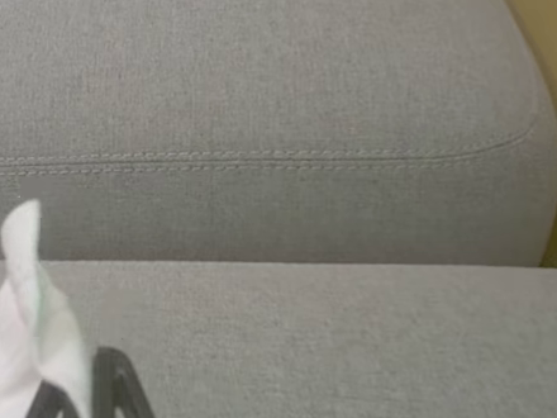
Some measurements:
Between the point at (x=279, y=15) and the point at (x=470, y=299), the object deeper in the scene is the point at (x=279, y=15).
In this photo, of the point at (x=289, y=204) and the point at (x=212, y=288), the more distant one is the point at (x=289, y=204).
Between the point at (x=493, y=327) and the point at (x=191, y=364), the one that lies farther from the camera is the point at (x=493, y=327).
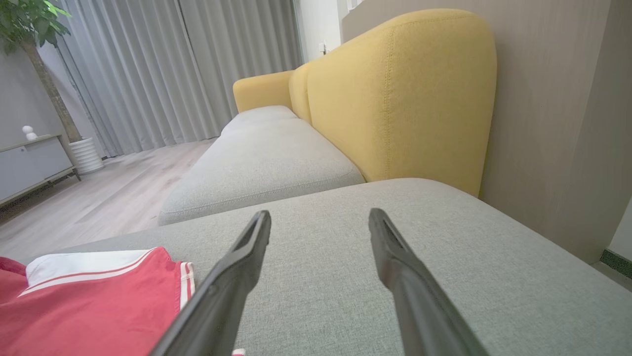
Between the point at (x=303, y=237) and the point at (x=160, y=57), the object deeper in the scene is the point at (x=160, y=57).
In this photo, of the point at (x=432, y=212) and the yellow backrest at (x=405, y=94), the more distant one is the yellow backrest at (x=405, y=94).
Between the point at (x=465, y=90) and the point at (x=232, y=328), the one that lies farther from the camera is the point at (x=465, y=90).
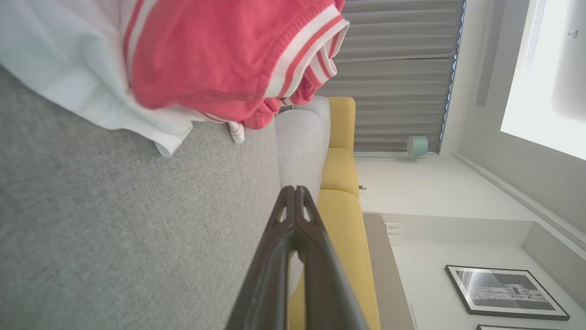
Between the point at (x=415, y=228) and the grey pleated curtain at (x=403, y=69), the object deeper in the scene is the grey pleated curtain at (x=403, y=69).
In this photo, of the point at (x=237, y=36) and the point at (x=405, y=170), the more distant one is the point at (x=405, y=170).
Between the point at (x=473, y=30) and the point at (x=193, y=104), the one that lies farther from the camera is the point at (x=473, y=30).
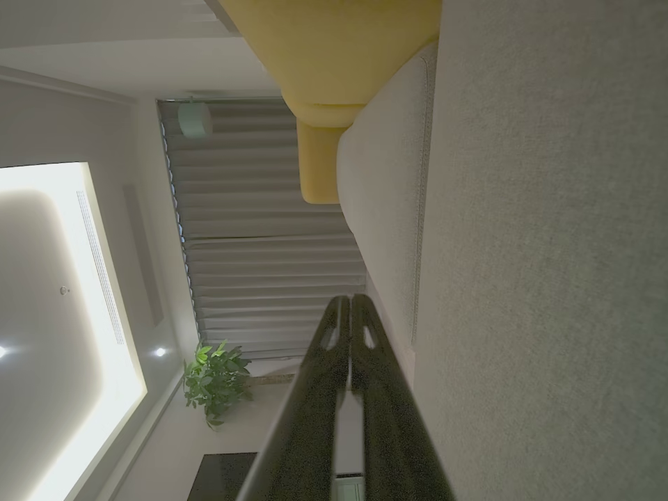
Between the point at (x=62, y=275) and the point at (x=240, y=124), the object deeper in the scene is the point at (x=240, y=124).
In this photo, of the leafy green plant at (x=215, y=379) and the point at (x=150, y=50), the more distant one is the leafy green plant at (x=215, y=379).
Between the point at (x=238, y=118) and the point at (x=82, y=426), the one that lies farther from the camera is the point at (x=238, y=118).
